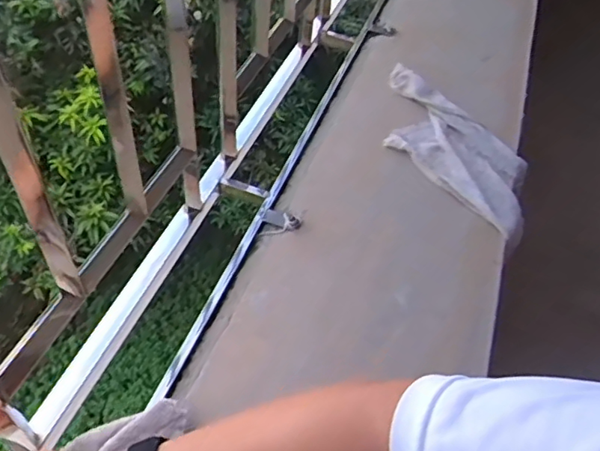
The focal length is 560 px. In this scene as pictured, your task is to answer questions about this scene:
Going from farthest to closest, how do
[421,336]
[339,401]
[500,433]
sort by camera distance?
1. [421,336]
2. [339,401]
3. [500,433]

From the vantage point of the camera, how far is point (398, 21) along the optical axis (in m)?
1.04

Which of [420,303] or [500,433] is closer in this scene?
[500,433]

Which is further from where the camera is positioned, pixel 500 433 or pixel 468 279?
pixel 468 279

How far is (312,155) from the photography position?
30.38 inches

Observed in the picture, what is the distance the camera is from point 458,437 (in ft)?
0.97

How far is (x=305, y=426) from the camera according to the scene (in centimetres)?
33.6

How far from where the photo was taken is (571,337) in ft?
5.30

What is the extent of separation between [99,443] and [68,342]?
0.709ft

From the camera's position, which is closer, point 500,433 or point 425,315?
point 500,433

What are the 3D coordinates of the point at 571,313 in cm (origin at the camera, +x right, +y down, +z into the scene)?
(81.6, 26.5, 167.7)

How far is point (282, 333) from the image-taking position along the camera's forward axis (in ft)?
1.92

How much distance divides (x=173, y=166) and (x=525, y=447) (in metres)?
0.46

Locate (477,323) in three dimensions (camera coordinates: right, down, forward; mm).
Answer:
(195, 107, 611)

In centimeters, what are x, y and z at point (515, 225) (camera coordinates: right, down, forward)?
(27.5, 0.0, 71.0)

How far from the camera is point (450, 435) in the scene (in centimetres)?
29.9

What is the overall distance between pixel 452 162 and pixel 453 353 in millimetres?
287

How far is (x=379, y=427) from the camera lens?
327 mm

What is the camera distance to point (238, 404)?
54.1 cm

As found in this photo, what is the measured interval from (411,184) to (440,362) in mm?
261

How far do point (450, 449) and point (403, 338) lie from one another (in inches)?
11.66

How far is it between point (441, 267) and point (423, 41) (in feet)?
1.82

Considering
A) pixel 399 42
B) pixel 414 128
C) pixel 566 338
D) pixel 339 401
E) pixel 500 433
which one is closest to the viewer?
pixel 500 433
